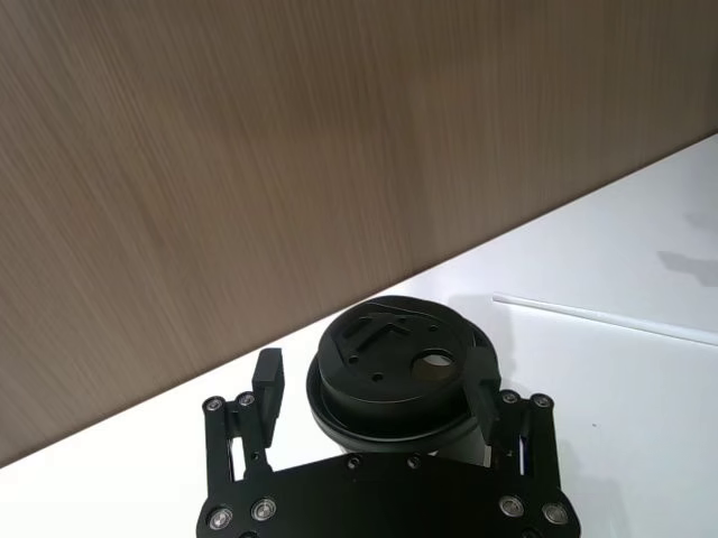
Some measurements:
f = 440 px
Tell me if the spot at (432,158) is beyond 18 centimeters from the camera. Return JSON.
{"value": true}

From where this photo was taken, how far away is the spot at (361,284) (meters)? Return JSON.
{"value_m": 0.428}

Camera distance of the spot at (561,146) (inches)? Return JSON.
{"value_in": 20.5}

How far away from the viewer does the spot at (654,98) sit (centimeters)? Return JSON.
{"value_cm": 57.5}

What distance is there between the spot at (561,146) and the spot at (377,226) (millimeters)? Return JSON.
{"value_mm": 267}

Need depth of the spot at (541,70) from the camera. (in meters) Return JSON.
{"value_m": 0.462}

